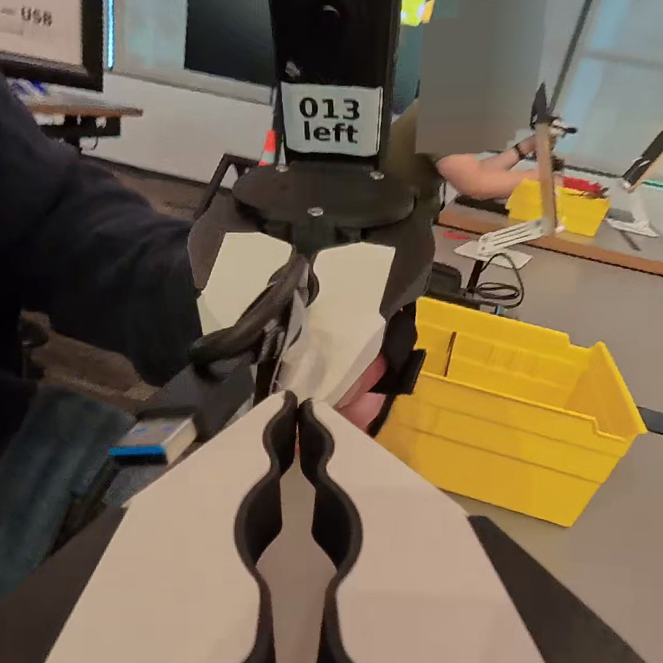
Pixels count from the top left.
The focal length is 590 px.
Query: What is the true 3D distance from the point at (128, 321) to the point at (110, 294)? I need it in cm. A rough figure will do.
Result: approx. 2 centimeters
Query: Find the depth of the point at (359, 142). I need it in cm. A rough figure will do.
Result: approx. 27 centimeters
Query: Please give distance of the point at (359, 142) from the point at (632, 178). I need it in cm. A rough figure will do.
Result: approx. 228 centimeters
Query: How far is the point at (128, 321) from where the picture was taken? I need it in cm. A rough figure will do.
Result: approx. 40 centimeters
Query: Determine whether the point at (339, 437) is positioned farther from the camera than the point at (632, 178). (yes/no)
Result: no
